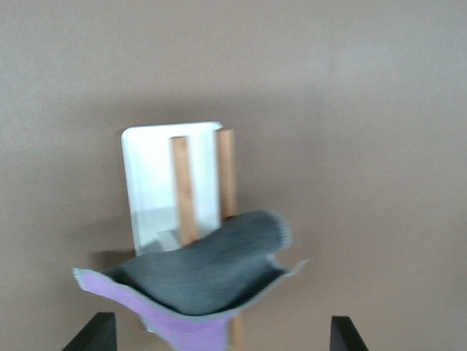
end effector lateral offset to the grey towel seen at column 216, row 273 (m): left by 0.015
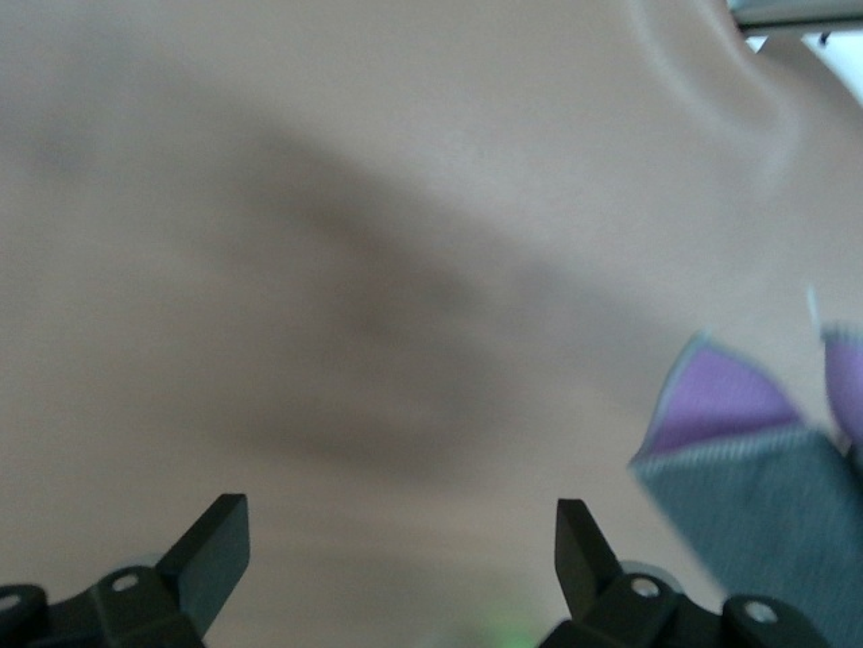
end effector lateral offset to the purple cloth seen at column 718, row 394 (m): right by 0.137
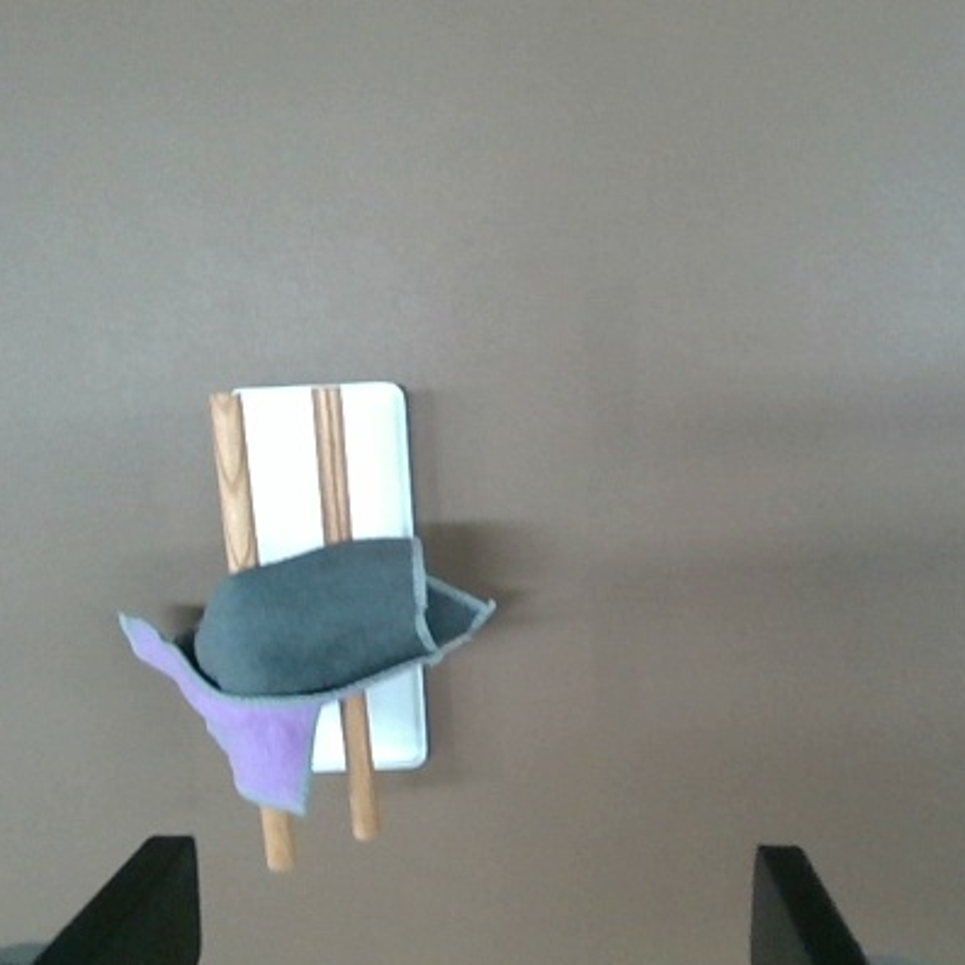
end effector lateral offset to the purple cloth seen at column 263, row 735 (m): left by 0.123
